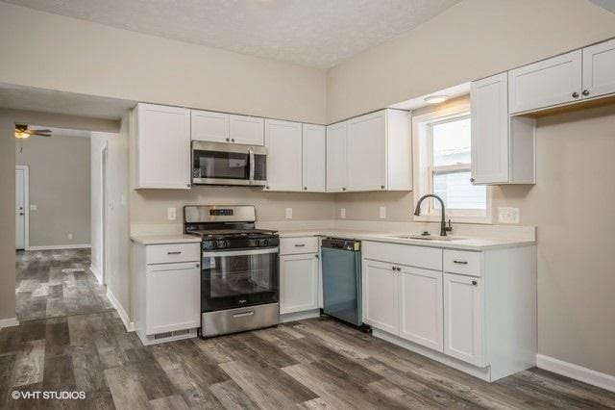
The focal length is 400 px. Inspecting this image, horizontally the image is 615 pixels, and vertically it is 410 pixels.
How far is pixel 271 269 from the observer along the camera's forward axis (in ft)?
12.8

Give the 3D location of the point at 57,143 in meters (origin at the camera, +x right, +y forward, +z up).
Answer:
(-6.12, 9.88, 1.49)

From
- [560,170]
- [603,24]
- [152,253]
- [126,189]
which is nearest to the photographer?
[603,24]

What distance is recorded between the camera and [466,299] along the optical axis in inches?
109

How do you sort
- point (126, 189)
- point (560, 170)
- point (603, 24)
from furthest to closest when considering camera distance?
point (126, 189) → point (560, 170) → point (603, 24)

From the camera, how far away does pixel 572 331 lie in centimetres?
274

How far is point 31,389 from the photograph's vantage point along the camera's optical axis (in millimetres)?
2596

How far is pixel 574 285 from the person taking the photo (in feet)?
9.00

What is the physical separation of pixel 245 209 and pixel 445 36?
2.55m

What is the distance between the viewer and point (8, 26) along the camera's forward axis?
10.5 ft

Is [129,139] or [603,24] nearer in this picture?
[603,24]

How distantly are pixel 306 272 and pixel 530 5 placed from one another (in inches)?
115

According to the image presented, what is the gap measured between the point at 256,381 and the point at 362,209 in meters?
2.44

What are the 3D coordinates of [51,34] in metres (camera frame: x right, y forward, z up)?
(-2.12, 3.34, 1.41)

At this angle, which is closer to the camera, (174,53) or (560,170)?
(560,170)

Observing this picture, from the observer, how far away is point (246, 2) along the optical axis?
320 centimetres

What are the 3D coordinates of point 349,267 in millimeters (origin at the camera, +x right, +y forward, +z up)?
(394, 3805, -584)

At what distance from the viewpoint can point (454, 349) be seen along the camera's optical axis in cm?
285

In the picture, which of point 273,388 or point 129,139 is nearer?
point 273,388

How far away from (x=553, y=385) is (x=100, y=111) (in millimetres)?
4512

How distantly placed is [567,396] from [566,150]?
5.20ft

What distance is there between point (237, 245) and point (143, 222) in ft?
3.28

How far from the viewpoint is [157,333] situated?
11.3 ft
